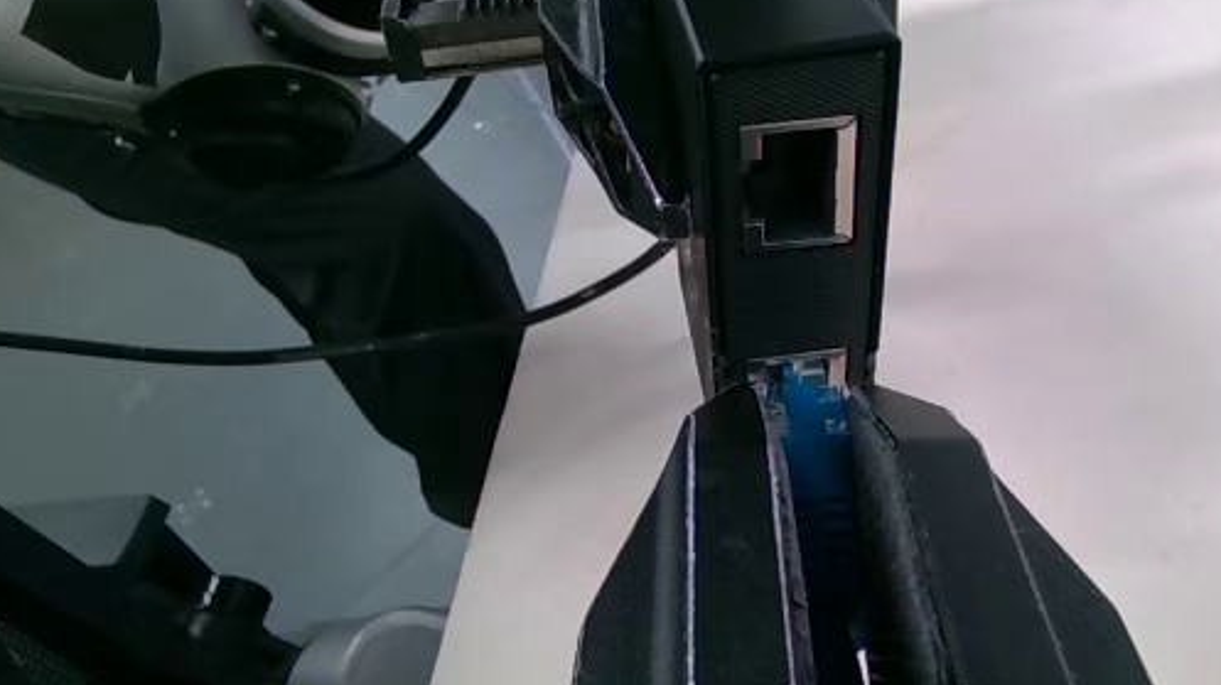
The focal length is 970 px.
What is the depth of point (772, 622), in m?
0.062
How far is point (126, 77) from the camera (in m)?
0.271
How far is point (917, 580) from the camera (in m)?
0.065
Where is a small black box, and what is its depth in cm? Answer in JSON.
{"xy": [797, 155], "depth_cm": 9.8}
